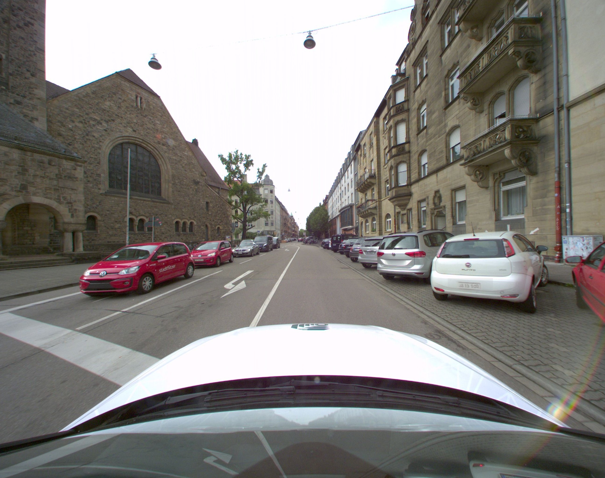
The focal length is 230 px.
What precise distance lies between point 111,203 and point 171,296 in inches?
914

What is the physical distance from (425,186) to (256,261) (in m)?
13.5

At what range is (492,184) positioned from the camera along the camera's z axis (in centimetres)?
1083

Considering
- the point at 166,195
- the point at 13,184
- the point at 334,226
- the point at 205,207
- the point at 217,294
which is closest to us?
the point at 217,294

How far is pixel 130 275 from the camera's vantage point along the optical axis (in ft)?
20.1

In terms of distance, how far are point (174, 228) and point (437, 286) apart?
3063cm

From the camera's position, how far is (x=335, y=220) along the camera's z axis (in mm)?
70149

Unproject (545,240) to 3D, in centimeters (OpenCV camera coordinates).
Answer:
(897, 9, 850)

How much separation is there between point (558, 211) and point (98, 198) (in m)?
31.8

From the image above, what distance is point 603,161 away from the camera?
679cm

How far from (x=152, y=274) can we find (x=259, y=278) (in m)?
3.44

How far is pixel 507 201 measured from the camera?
10.8m

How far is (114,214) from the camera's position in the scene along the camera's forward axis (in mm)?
22686

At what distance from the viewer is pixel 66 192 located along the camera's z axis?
14.3 metres

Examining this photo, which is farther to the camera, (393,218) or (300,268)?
(393,218)

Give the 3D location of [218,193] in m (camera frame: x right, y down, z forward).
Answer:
(-15.82, -7.77, 40.65)

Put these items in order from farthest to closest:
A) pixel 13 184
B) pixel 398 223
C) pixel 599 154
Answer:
pixel 398 223 > pixel 13 184 > pixel 599 154

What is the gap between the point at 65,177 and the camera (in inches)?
563

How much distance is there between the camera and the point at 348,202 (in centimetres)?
4779

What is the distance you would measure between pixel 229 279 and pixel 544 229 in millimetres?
12028

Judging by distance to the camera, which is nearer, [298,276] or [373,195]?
[298,276]

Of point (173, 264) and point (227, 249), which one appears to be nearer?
point (173, 264)

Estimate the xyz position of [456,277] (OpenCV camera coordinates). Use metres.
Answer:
(3.03, 0.79, 4.58)
